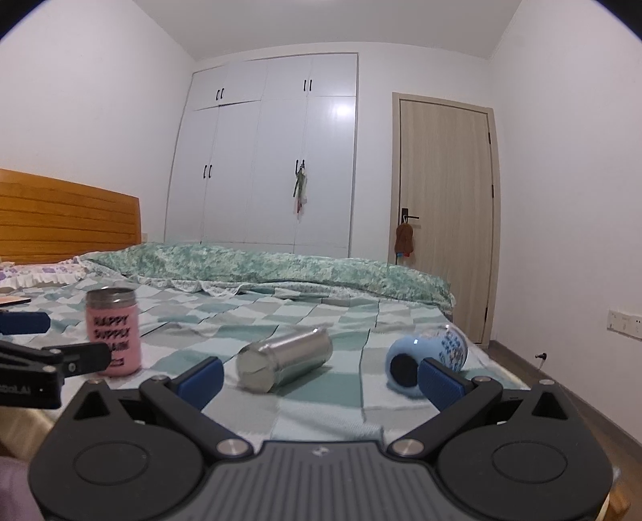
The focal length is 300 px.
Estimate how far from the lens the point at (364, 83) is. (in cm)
Looks like 214.1 centimetres.
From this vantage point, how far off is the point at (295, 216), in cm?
Depth: 232.9 centimetres.
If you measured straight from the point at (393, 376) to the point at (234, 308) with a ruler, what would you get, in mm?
Around 595 millimetres, point to point.
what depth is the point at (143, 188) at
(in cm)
Around 211.3 centimetres.
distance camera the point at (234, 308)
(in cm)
84.1 centimetres, roughly.
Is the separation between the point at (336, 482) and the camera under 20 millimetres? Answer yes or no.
no
